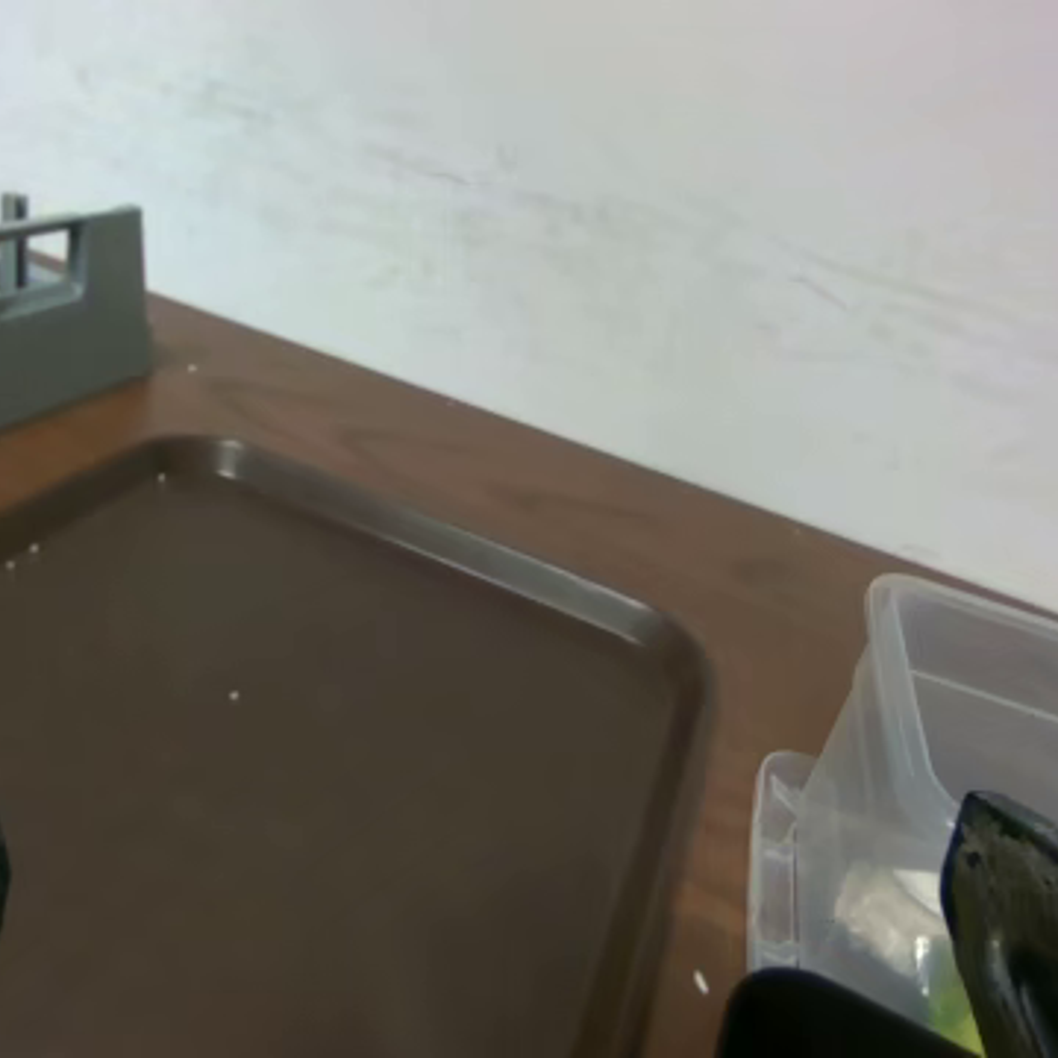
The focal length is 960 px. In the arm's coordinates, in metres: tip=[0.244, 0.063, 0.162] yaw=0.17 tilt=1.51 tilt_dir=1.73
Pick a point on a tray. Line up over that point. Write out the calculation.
Tray: pixel (324, 730)
Spot straight below the gripper: below the picture
Error right in the picture ≈ -0.023 m
Error up in the picture ≈ 0.205 m
Picture right, in the arm's axes = (cos(yaw), sin(yaw)) = (cos(0.17), sin(0.17)) = (0.986, 0.169)
Picture up, in the arm's axes = (-sin(yaw), cos(yaw)) = (-0.169, 0.986)
Move = error right × picture right + error up × picture up = -0.023 × (0.986, 0.169) + 0.205 × (-0.169, 0.986) = (-0.057, 0.198) m
Target = tip + move = (0.244, 0.063) + (-0.057, 0.198) = (0.187, 0.261) m
Distance to move = √((-0.057)² + 0.198²) = 0.206 m
Lined up already (within 0.02 m)? 0.206 ≥ 0.02, so no
